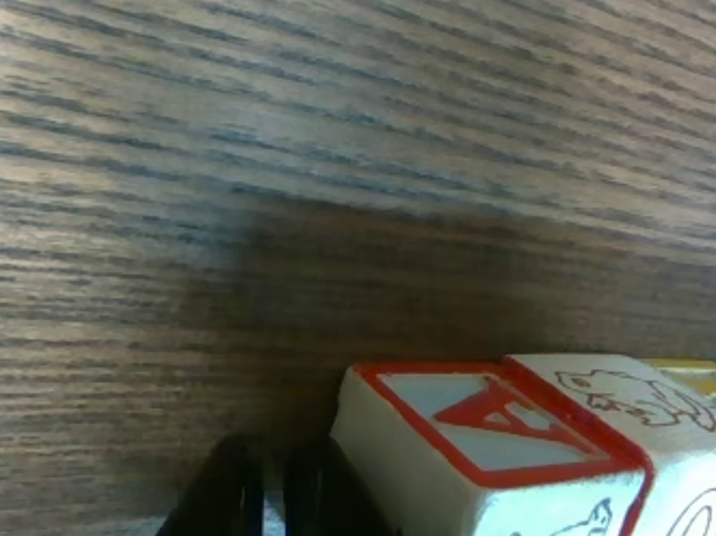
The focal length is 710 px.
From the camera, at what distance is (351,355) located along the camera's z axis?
0.102m

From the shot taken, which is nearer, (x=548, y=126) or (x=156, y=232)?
(x=156, y=232)

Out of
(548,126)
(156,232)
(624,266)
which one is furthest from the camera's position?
(624,266)

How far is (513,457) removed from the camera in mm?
86

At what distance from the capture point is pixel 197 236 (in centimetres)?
8.3

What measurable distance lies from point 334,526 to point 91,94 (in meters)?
0.051

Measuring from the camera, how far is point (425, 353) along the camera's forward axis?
10.9 cm

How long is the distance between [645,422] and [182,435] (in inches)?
2.46

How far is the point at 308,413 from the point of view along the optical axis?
0.101 m

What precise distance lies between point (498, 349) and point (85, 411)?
6.5cm

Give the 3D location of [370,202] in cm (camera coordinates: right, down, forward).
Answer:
(0.1, -0.9, 9.4)

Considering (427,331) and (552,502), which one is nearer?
(552,502)

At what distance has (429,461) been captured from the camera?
8.5 centimetres

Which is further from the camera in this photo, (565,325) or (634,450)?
(565,325)

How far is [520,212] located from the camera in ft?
0.356

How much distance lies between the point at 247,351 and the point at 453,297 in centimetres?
3.3

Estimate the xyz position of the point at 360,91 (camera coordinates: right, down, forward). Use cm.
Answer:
(0.0, -2.2, 8.7)

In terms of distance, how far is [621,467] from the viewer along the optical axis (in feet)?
0.297

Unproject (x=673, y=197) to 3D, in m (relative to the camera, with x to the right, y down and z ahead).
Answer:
(0.054, -0.012, 0.126)

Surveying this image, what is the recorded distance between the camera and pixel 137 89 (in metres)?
0.073

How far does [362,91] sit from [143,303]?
37 mm

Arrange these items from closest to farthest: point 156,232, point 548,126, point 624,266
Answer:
point 156,232
point 548,126
point 624,266
